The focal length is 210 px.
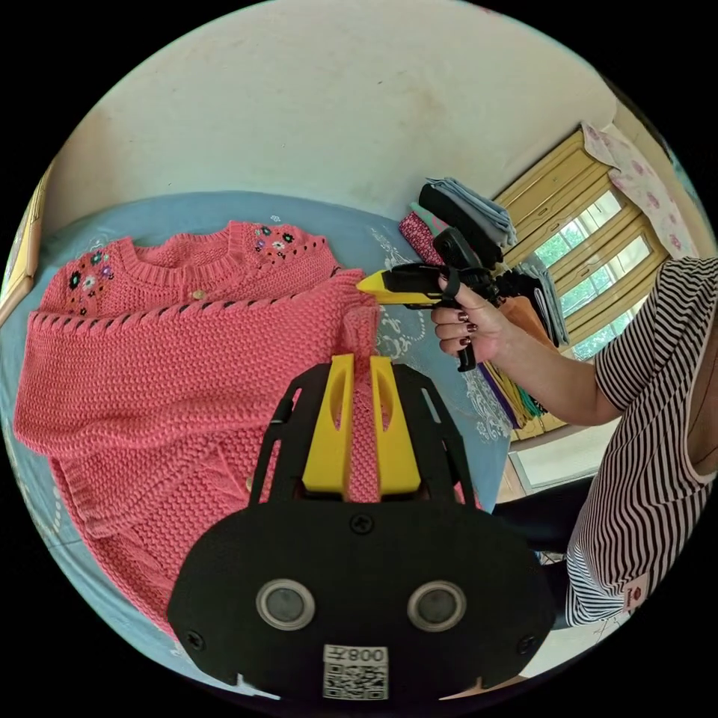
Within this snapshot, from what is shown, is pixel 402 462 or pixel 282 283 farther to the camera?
pixel 282 283

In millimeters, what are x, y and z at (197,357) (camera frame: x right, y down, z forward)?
(-194, -9, 201)

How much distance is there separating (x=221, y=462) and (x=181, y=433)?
5.3 centimetres

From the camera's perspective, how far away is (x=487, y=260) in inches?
28.60

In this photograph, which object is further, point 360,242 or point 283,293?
point 360,242

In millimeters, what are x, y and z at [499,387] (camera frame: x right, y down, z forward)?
(491, 81, 647)

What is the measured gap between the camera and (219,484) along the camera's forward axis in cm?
16.9

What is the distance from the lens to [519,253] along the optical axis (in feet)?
3.63

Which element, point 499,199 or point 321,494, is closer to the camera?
point 321,494

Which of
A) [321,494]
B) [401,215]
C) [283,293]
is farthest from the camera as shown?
[401,215]

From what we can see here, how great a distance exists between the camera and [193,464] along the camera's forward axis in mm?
161

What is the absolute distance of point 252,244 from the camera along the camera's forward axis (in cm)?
33.1

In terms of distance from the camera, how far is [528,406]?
617 millimetres

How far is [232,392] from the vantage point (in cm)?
21.7

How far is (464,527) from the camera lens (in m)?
0.04

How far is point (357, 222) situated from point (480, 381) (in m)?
0.69

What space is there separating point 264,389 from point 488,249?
0.92m

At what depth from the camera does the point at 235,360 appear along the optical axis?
22.9 cm

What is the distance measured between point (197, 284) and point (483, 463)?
70.4cm

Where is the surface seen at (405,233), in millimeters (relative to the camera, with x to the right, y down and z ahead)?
(194, -576, 804)

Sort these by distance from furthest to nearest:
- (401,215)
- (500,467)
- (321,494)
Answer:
(401,215), (500,467), (321,494)

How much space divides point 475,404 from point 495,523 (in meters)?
0.58

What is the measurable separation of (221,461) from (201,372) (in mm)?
104
